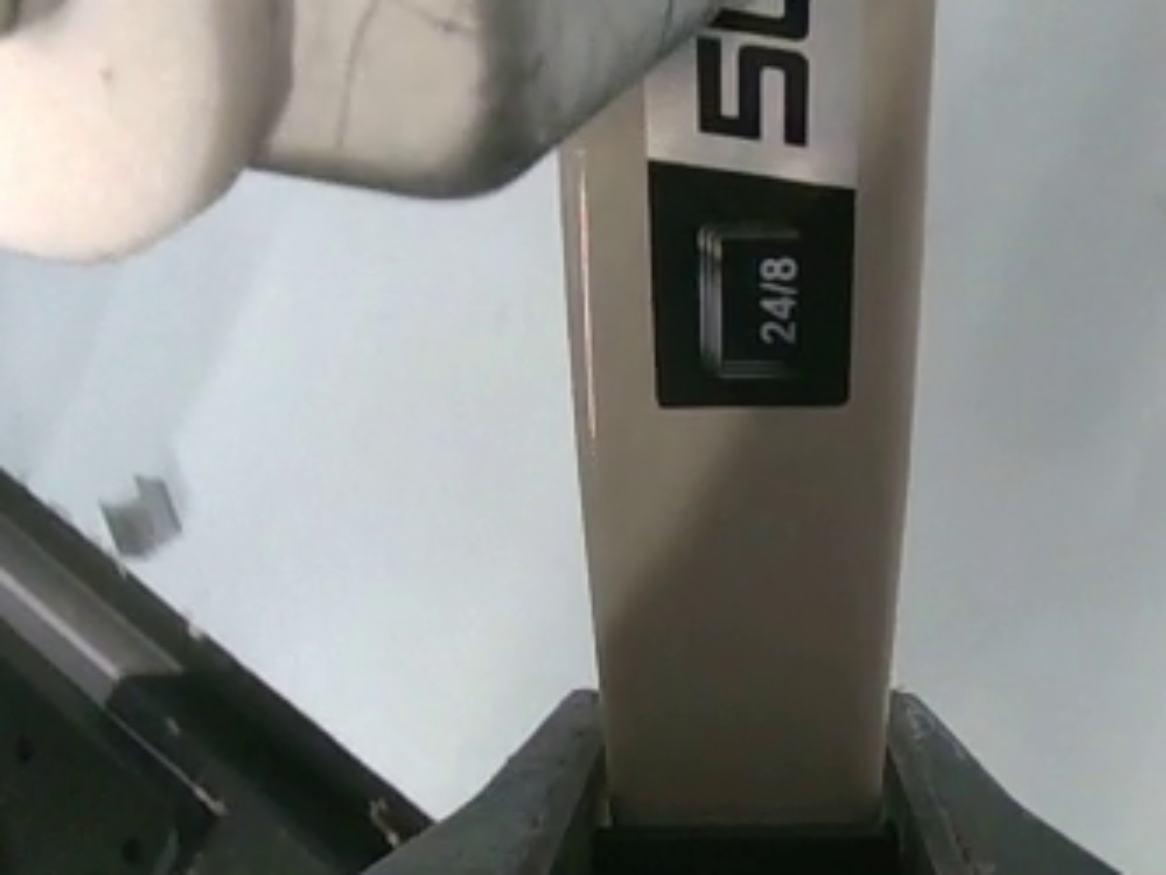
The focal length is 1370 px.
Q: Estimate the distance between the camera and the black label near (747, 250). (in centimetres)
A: about 10.9 cm
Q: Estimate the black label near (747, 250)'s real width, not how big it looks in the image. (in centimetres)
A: about 1.6 cm
